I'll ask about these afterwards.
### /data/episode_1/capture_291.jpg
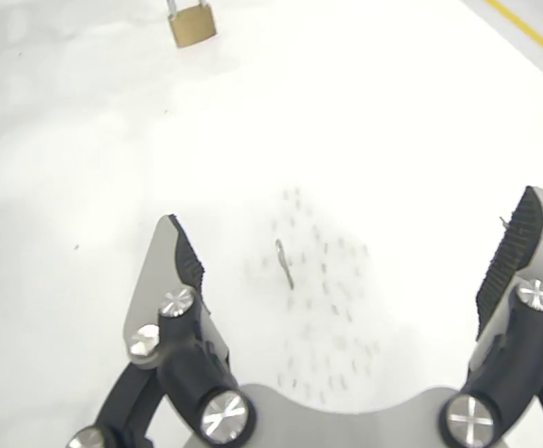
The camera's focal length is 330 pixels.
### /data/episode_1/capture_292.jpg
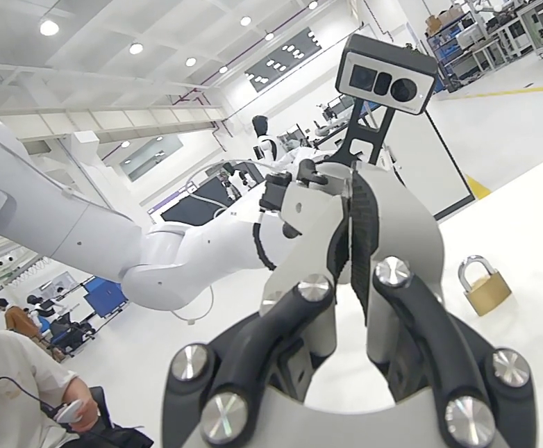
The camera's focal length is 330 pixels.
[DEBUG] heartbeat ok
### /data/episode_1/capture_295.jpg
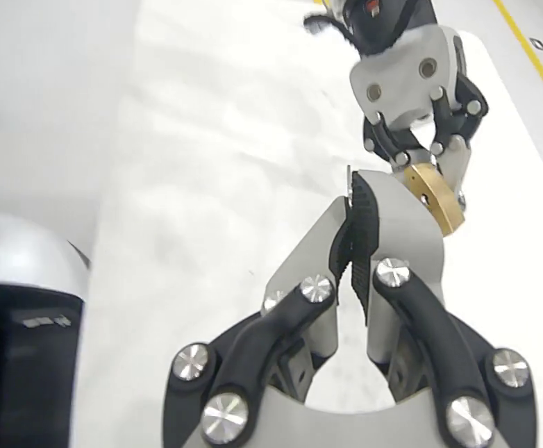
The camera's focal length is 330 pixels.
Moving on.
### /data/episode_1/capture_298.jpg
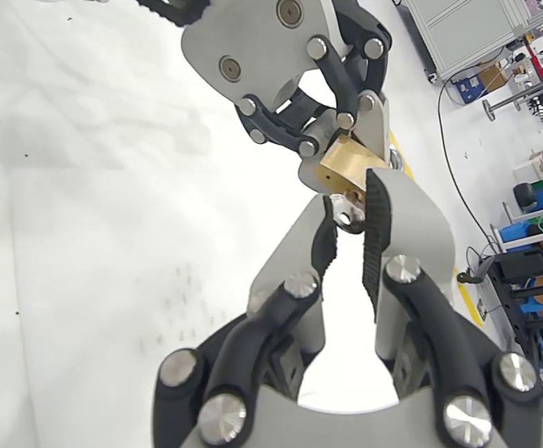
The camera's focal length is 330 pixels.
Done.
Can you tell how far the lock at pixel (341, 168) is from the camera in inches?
It's 5.7 inches away.
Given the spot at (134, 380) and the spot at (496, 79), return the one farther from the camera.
The spot at (496, 79) is the farther one.
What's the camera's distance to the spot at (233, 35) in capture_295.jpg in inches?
Depth: 19.1 inches.
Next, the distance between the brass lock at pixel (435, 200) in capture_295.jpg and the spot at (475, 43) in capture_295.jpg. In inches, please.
It's about 23.2 inches.
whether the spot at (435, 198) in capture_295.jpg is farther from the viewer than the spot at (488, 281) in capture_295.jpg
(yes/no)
No.
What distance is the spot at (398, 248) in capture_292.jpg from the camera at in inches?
Its depth is about 3.5 inches.
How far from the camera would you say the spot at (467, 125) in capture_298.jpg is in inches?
Maybe 123.3 inches.
